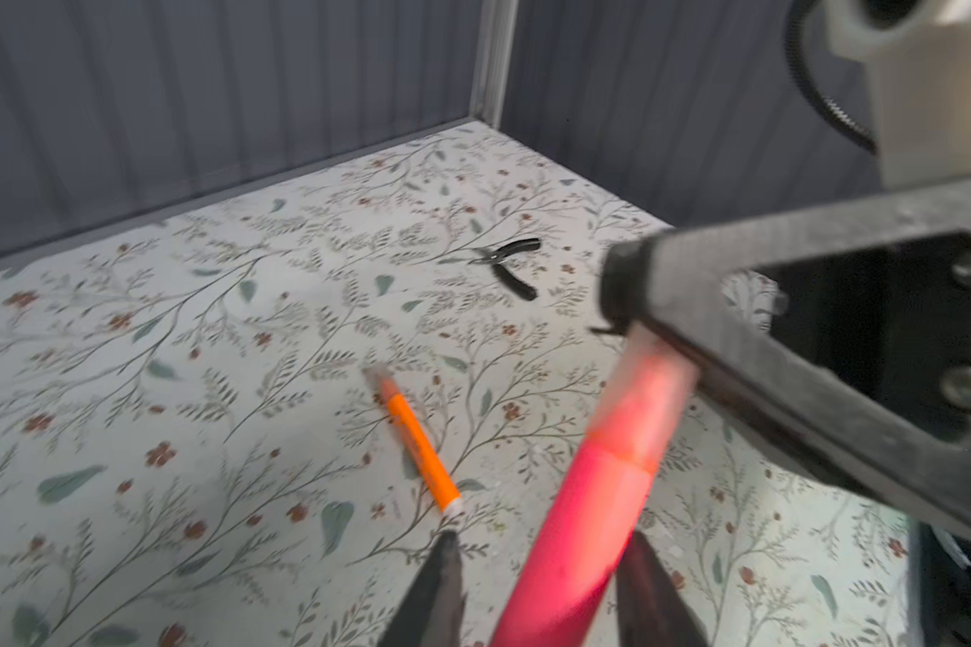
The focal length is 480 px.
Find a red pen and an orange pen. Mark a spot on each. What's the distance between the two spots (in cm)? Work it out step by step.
Red pen: at (564, 545), depth ≈ 8.3 cm
Orange pen: at (420, 441), depth ≈ 35.0 cm
Offset in the image plane ≈ 11.2 cm
Depth offset = 35.0 − 8.3 = 26.7 cm
Total distance = √(offset in the image plane² + depth offset²) = √(11.2² + 26.7²) = 29.0 cm
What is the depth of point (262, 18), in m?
0.51
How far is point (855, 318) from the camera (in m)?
0.11
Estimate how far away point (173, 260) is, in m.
0.44
